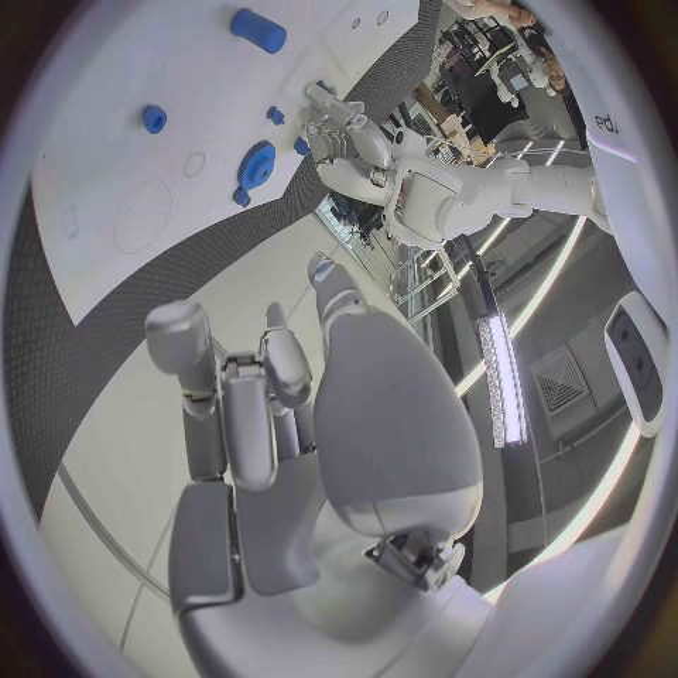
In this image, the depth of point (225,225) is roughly 27 cm.
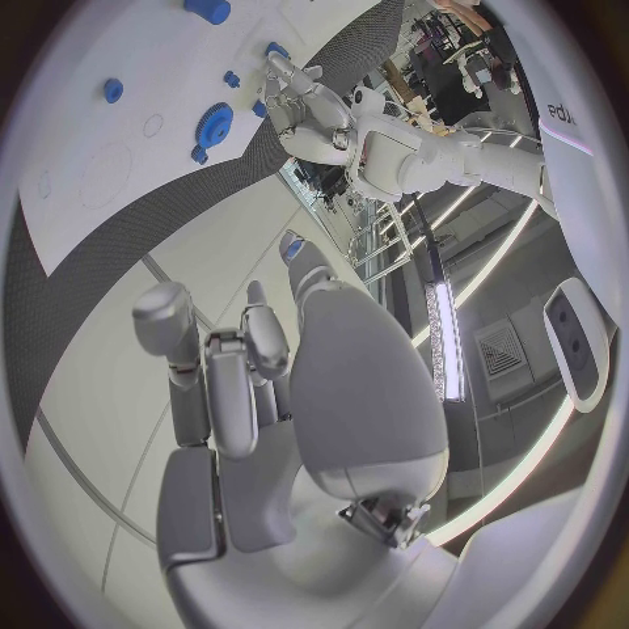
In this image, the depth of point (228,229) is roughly 109 cm.
